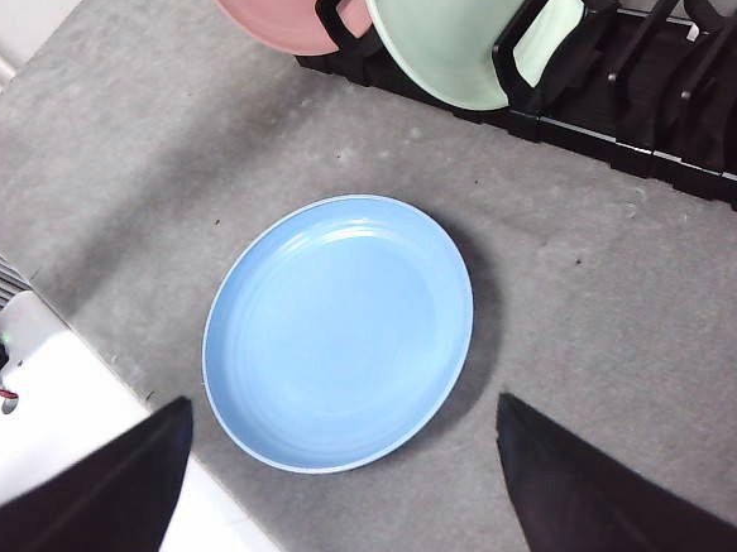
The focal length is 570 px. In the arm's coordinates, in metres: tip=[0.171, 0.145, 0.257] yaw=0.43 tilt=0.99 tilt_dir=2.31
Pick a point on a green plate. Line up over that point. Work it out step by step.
Green plate: at (459, 34)
Going straight down, the gripper lands at: (527, 544)
Gap right in the image ~ 0.017 m (measured in the arm's xy plane; from this camera angle, the point appears left of the landing spot)
Gap up in the image ~ 0.310 m
Image right, in the arm's axes = (cos(yaw), sin(yaw)) = (cos(0.43), sin(0.43)) = (0.909, 0.417)
Image up, in the arm's axes = (-sin(yaw), cos(yaw)) = (-0.417, 0.909)
Move = gap right * image right + gap up * image up = 0.017 * (0.909, 0.417) + 0.310 * (-0.417, 0.909) = (-0.114, 0.289) m
New position = tip + move = (0.171, 0.145) + (-0.114, 0.289) = (0.057, 0.434) m
Length of the move = sqrt((-0.114)**2 + 0.289**2) = 0.311 m
Lined up to begin with (within 0.02 m)? 0.311 >= 0.02, so no
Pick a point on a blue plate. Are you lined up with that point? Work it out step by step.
Blue plate: at (340, 329)
Going straight down, the gripper lands at: (527, 544)
Gap right in the image ~ -0.102 m
Gap up in the image ~ 0.138 m
Image right, in the arm's axes = (cos(yaw), sin(yaw)) = (cos(0.43), sin(0.43)) = (0.909, 0.417)
Image up, in the arm's axes = (-sin(yaw), cos(yaw)) = (-0.417, 0.909)
Move = gap right * image right + gap up * image up = -0.102 * (0.909, 0.417) + 0.138 * (-0.417, 0.909) = (-0.150, 0.083) m
New position = tip + move = (0.171, 0.145) + (-0.150, 0.083) = (0.021, 0.228) m
Length of the move = sqrt((-0.150)**2 + 0.083**2) = 0.171 m
Lined up (within 0.02 m)? 0.171 >= 0.02, so no
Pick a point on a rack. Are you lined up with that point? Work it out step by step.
Rack: at (635, 101)
Going straight down, the gripper lands at: (527, 544)
Gap right in the image ~ 0.111 m
Gap up in the image ~ 0.245 m
Image right, in the arm's axes = (cos(yaw), sin(yaw)) = (cos(0.43), sin(0.43)) = (0.909, 0.417)
Image up, in the arm's axes = (-sin(yaw), cos(yaw)) = (-0.417, 0.909)
Move = gap right * image right + gap up * image up = 0.111 * (0.909, 0.417) + 0.245 * (-0.417, 0.909) = (-0.001, 0.269) m
New position = tip + move = (0.171, 0.145) + (-0.001, 0.269) = (0.170, 0.414) m
Length of the move = sqrt((-0.001)**2 + 0.269**2) = 0.269 m
Lined up (within 0.02 m)? 0.269 >= 0.02, so no
